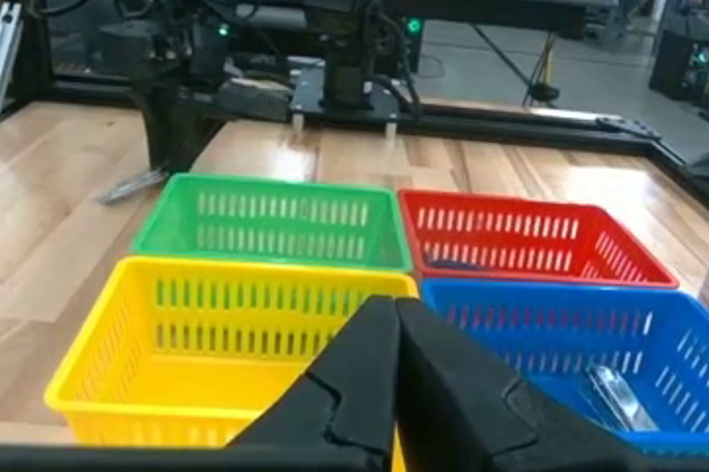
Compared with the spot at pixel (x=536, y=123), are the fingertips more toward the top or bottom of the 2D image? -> The fingertips are closer to the bottom edge than the spot at pixel (x=536, y=123).
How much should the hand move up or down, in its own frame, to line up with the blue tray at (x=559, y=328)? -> In the gripper's frame, the blue tray at (x=559, y=328) sits relative to its pointing line, up or down, at 126 mm down.
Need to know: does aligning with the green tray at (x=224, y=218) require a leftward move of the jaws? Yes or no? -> Yes.
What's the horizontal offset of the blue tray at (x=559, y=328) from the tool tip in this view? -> Relative to the jaws, the side-to-side position of the blue tray at (x=559, y=328) is 108 mm right.
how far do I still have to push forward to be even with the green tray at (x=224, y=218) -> Depth-wise, along the approach, the green tray at (x=224, y=218) lies in front of the fingers by 315 mm.
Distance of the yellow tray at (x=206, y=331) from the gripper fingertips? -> The yellow tray at (x=206, y=331) lies roughly 250 mm from the fingertips.
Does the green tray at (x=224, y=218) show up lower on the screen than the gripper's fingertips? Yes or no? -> No.
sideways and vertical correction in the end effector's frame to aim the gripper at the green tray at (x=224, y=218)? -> The sideways and vertical offset from the gripper's axis to the green tray at (x=224, y=218) is 94 mm left and 103 mm down.
